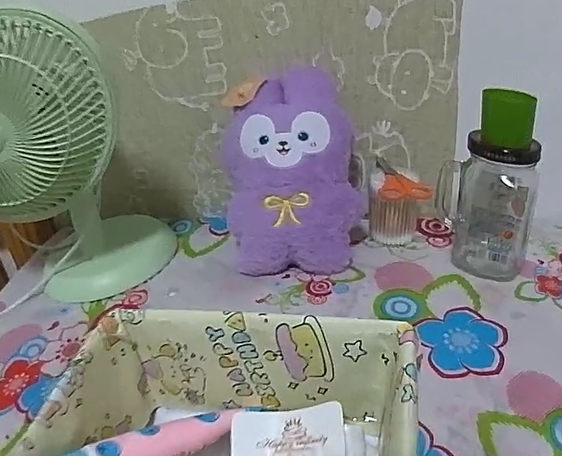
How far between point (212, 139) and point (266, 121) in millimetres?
119

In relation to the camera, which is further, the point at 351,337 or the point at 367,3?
the point at 367,3

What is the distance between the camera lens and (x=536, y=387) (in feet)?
1.08

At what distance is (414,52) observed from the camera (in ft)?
1.67

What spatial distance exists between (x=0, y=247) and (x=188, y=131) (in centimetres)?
39.3

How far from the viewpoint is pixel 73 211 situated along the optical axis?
52.1cm

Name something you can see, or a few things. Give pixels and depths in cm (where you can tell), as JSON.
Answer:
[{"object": "purple plush", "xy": [291, 177], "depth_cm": 47.6}, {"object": "green fan", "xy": [17, 140], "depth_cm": 37.5}, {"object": "glass jar", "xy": [496, 211]}]

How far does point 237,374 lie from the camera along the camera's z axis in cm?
29.8

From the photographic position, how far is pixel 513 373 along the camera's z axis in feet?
1.13

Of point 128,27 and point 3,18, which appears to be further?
point 128,27

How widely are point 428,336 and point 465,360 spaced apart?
0.04 meters

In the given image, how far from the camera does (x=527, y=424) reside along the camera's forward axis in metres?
0.30

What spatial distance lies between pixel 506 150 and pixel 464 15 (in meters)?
0.18

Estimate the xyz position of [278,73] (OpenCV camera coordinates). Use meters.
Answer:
(-0.005, -0.181, 0.546)

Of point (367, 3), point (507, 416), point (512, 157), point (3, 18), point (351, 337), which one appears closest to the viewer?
point (351, 337)

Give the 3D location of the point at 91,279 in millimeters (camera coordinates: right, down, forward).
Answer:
(-206, 49, 501)

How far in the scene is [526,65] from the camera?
48.7 cm

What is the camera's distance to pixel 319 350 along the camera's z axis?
279mm
